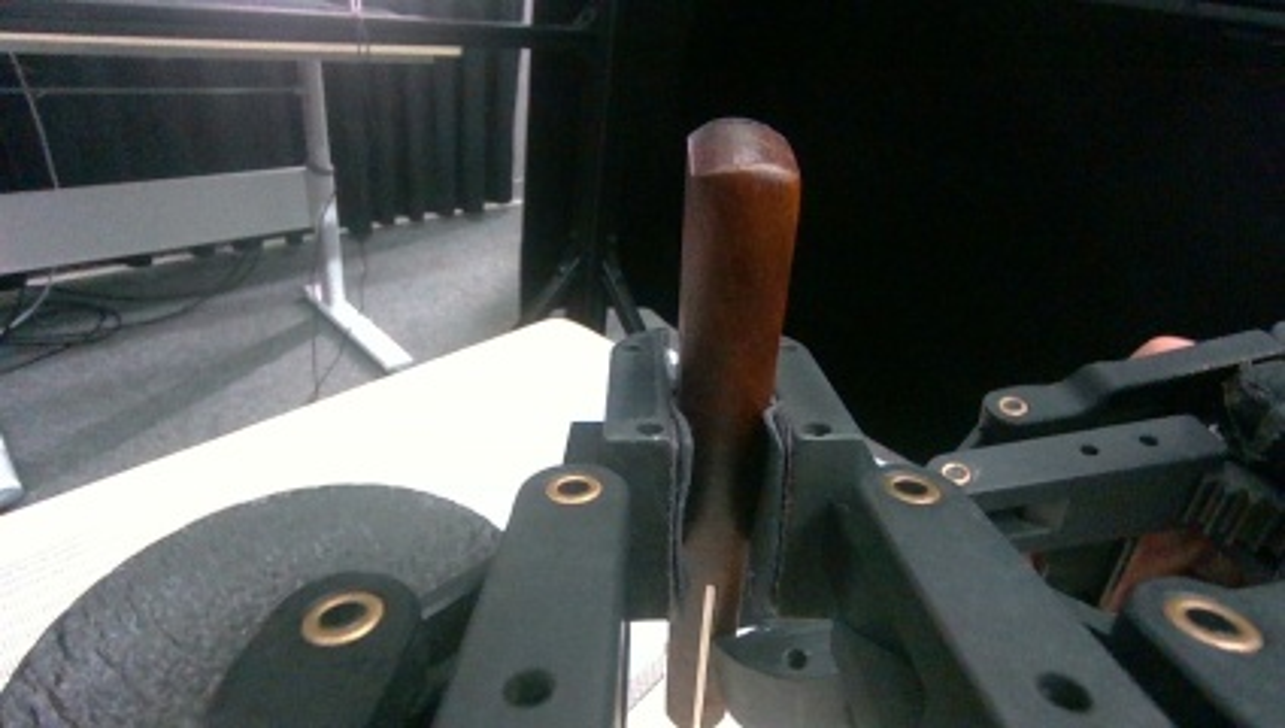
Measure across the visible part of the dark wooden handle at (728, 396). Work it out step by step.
True size: about 7.2 cm
Endpoints: (713, 631), (747, 123)
Apparent size = sqrt((747 - 713)^2 + (631 - 123)^2) = 509 px
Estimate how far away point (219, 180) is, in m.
1.455
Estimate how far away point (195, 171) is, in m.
1.690
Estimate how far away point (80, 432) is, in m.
1.282
